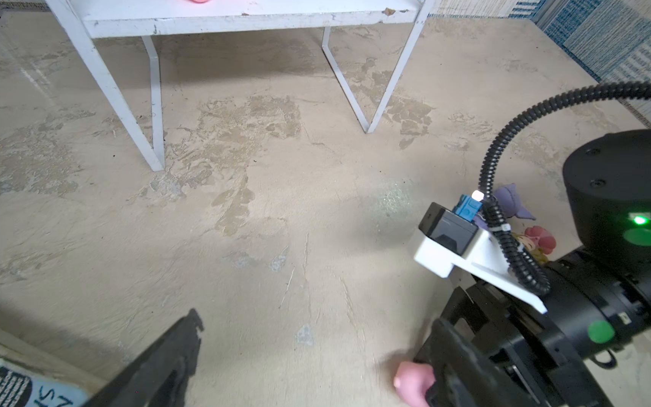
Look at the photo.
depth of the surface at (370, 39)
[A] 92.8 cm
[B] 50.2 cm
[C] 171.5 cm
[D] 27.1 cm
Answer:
B
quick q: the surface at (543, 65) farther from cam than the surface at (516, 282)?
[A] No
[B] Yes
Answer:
B
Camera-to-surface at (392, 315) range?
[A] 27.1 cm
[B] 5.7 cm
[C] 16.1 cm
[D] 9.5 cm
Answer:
A
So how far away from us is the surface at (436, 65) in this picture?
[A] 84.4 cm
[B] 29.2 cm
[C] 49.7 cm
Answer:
C
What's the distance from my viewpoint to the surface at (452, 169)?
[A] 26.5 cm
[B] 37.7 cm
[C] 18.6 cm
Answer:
B
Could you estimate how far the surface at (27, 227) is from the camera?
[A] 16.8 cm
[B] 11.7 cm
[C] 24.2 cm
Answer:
C
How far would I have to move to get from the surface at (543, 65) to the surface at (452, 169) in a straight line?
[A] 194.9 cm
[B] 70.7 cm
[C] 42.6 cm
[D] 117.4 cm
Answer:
C
